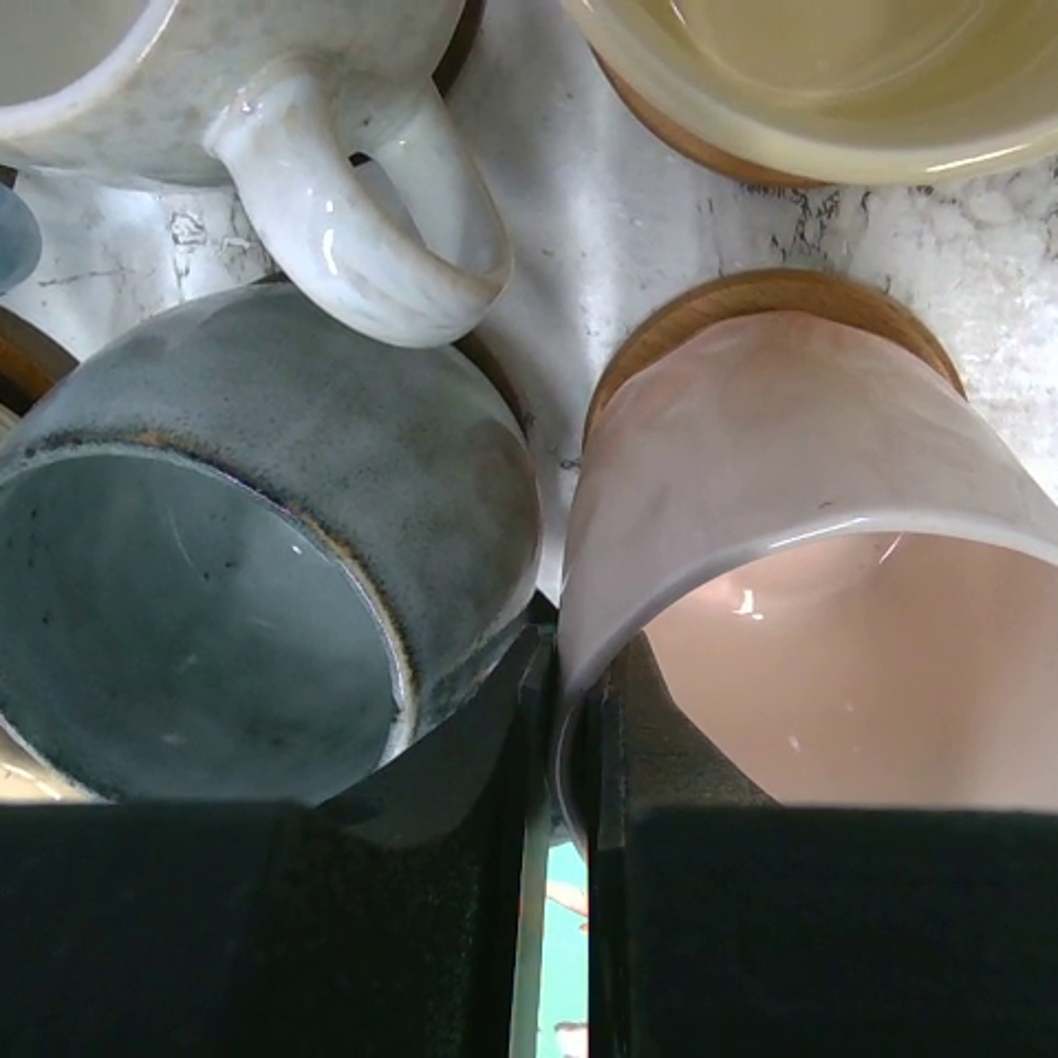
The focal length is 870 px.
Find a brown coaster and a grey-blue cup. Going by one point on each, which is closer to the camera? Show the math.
Brown coaster: at (838, 298), depth ≈ 18.3 cm
Grey-blue cup: at (241, 560), depth ≈ 21.1 cm
Compare the depths: 18.3 < 21.1
Answer: brown coaster
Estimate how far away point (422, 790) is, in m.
0.079
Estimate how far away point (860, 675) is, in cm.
18.9
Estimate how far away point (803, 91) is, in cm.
16.7
